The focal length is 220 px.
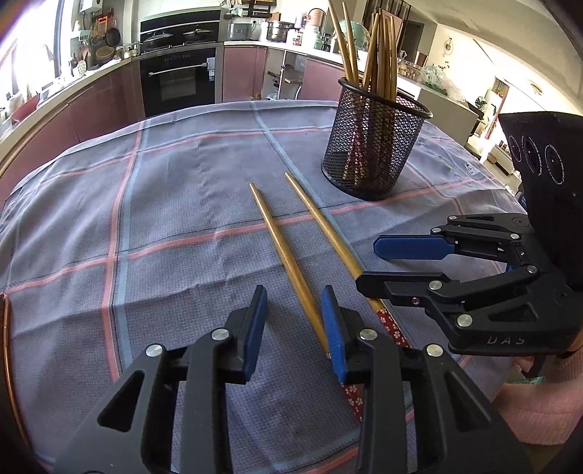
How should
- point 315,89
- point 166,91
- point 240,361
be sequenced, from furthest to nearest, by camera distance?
point 166,91, point 315,89, point 240,361

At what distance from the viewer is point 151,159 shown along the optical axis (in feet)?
0.64

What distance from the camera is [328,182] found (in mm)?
209

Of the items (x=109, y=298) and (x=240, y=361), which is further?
(x=109, y=298)

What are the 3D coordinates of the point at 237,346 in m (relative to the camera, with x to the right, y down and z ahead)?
(-0.020, 0.040, 0.072)

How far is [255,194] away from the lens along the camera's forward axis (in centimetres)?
18.0

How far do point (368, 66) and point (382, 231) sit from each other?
6.59 inches

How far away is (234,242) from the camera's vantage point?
0.15 meters

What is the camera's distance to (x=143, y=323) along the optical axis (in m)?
0.10

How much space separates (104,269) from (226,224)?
9.9 centimetres

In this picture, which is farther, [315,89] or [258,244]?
[315,89]

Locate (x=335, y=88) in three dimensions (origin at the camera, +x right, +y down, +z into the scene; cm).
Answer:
(20.7, -73.0, 92.3)

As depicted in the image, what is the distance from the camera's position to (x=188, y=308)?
0.11 metres

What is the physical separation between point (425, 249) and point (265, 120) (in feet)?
0.85

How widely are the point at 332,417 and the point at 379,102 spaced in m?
0.20

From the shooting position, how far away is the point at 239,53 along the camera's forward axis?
1.58 metres

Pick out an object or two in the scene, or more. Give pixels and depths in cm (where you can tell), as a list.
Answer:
- pink sleeve (539,394)
- checked cloth (175,204): 16.1 cm
- black mesh holder (372,146)

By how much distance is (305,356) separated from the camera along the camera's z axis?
0.11m
